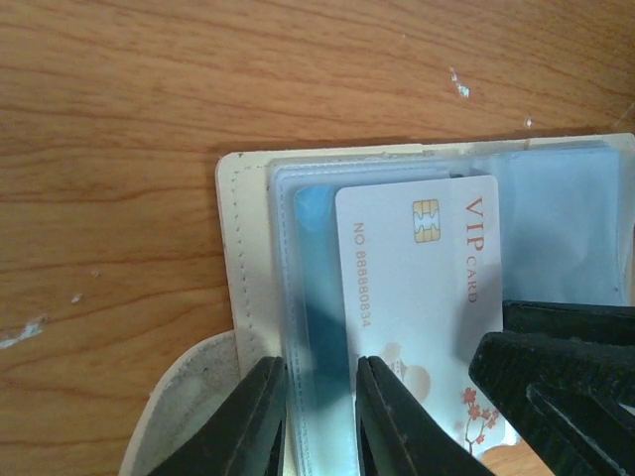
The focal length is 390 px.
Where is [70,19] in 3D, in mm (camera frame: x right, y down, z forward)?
(-49, -44, 77)

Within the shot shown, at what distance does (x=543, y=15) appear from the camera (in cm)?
13.4

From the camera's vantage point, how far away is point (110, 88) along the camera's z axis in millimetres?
81

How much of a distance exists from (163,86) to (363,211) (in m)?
0.055

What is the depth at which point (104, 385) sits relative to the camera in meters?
0.084

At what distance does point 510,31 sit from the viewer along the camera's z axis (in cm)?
12.8

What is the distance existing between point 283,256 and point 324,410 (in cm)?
4.2

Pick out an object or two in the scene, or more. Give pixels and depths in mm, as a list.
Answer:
- open cream card holder (240, 288): 92 mm

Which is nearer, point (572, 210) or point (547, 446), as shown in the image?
point (547, 446)

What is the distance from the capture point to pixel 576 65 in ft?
0.470

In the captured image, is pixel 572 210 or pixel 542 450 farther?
pixel 572 210

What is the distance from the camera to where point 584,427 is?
94mm

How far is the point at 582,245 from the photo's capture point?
0.460 feet

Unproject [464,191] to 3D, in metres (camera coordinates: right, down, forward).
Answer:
(0.044, -0.014, 0.113)

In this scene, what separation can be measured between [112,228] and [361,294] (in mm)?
60

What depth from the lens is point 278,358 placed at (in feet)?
0.302
